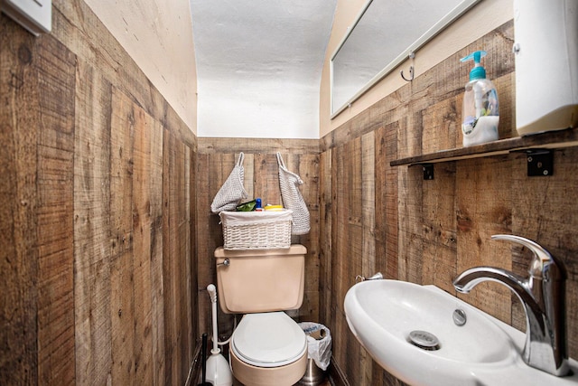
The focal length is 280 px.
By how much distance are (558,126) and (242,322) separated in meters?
1.63

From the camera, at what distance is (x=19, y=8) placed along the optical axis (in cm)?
35

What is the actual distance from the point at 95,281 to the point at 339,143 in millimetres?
1413

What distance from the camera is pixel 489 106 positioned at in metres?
0.61

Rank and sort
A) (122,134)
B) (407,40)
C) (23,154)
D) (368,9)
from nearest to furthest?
1. (23,154)
2. (122,134)
3. (407,40)
4. (368,9)

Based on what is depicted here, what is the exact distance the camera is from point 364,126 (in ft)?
4.45

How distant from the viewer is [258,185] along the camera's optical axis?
79.0 inches

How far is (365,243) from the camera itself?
134cm

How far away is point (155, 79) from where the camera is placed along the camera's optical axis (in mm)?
1040

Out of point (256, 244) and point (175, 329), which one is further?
point (256, 244)

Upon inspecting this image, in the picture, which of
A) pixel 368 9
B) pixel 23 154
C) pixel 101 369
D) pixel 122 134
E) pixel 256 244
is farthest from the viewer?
pixel 256 244

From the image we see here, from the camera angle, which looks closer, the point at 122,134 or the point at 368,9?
the point at 122,134

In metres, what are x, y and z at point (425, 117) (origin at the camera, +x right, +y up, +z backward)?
(0.45, 0.25, -0.91)

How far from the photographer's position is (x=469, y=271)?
0.58m

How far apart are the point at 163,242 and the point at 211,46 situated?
4.56 feet

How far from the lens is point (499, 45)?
65 cm

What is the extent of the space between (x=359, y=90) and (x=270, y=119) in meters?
0.86

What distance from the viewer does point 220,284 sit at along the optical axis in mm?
1754

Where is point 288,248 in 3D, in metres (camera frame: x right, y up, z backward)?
(0.00, -0.35, -1.76)

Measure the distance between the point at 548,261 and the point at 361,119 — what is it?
1.02 meters

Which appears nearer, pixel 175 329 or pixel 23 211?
pixel 23 211

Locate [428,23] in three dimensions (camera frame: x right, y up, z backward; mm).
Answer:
(443, 539, -876)

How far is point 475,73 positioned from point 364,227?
2.76 feet
